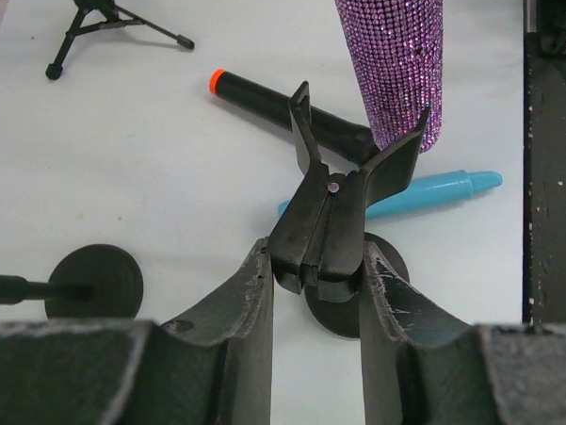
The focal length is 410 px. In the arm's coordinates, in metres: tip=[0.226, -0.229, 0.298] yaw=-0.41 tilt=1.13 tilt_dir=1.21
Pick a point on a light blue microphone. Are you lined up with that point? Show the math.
Light blue microphone: pixel (428, 189)
Where the gripper would land if lowered vertically: (322, 251)
Offset right in the picture: about 0.075 m
Offset up in the picture: about 0.095 m
Picture right, in the arm's axes = (cos(yaw), sin(yaw)) = (cos(-0.41), sin(-0.41)) = (0.917, -0.399)
Picture up, in the arm's axes = (-sin(yaw), cos(yaw)) = (0.399, 0.917)
Move = offset right * picture right + offset up * picture up = 0.075 * (0.917, -0.399) + 0.095 * (0.399, 0.917) = (0.107, 0.057) m
Goal = tip + move = (0.226, -0.229) + (0.107, 0.057) = (0.333, -0.172) m
Length of the move = sqrt(0.107^2 + 0.057^2) = 0.121 m
Lined up (within 0.02 m)? 0.121 >= 0.02, so no
